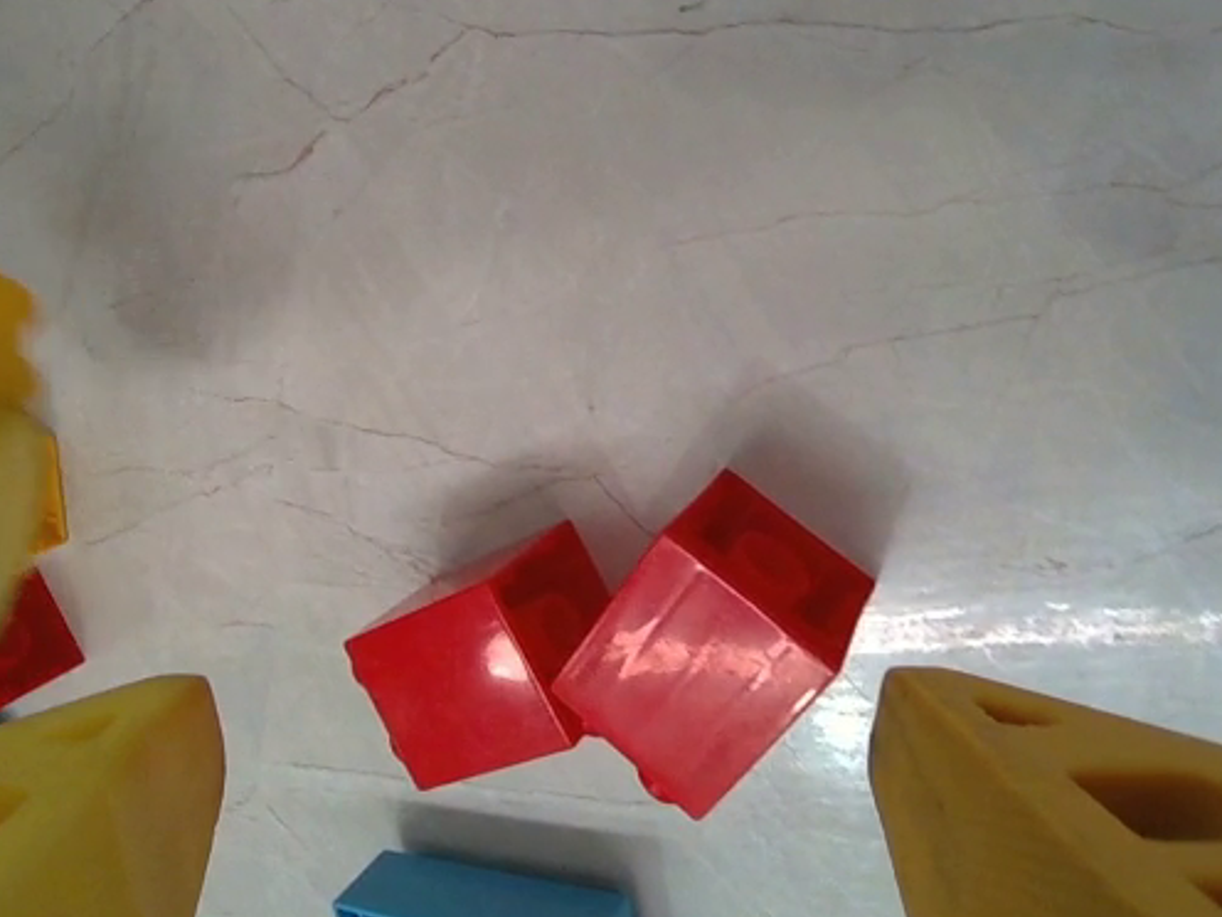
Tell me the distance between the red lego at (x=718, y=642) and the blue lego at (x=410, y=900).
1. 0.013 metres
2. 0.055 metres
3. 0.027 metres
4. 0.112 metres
4. 0.112 metres
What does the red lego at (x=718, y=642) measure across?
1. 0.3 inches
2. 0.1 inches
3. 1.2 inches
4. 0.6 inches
3. 1.2 inches
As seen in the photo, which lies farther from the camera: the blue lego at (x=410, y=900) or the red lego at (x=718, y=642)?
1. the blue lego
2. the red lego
1. the blue lego
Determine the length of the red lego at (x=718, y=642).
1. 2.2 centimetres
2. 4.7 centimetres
2. 4.7 centimetres
